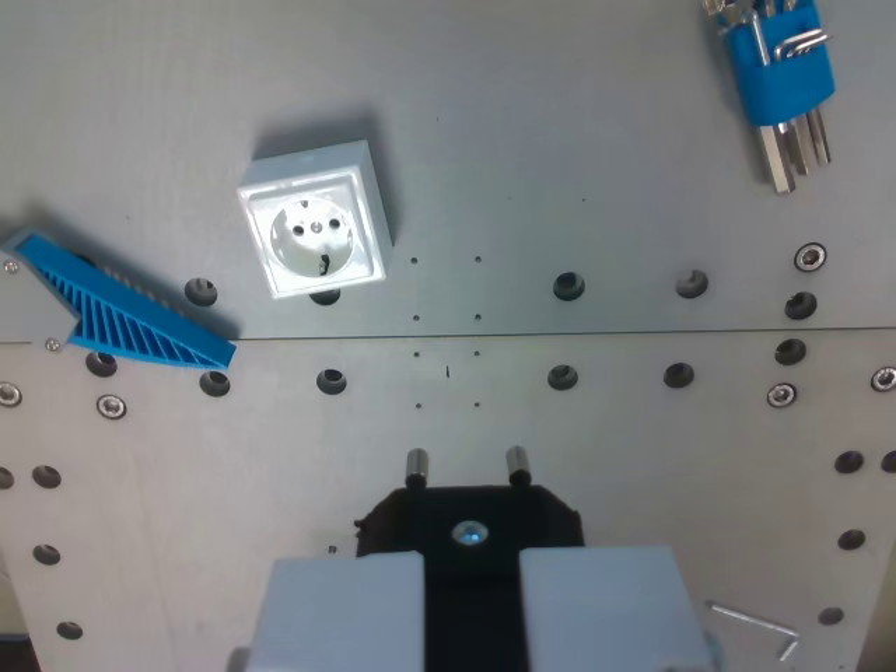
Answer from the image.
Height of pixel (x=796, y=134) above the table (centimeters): 1.6
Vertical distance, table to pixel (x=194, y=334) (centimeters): 2.0
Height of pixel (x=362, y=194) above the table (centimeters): 4.9
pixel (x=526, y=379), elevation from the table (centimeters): 0.0
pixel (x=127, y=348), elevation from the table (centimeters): 3.2
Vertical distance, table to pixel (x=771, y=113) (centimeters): 2.2
